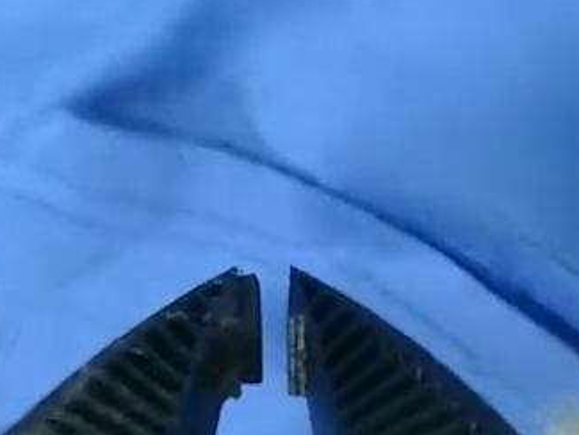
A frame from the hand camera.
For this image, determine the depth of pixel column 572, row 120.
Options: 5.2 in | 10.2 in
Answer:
5.2 in
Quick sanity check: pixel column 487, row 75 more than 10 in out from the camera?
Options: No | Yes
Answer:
No
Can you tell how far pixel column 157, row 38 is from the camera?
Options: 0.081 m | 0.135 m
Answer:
0.135 m
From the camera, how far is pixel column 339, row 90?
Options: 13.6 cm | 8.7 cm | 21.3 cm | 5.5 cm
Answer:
13.6 cm
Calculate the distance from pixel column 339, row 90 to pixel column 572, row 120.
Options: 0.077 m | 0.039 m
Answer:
0.039 m
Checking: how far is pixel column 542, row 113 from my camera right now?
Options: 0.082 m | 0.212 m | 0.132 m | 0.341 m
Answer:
0.132 m
